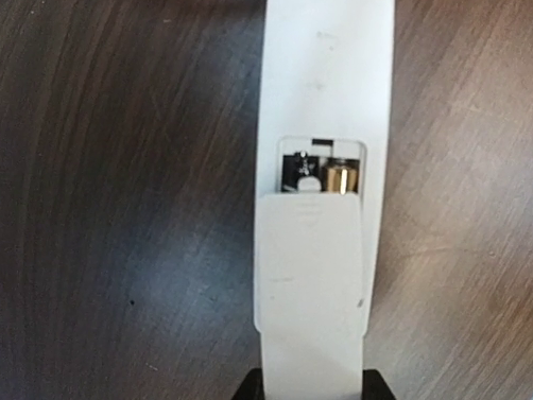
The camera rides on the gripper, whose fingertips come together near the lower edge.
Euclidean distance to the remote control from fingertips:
3.5 in.
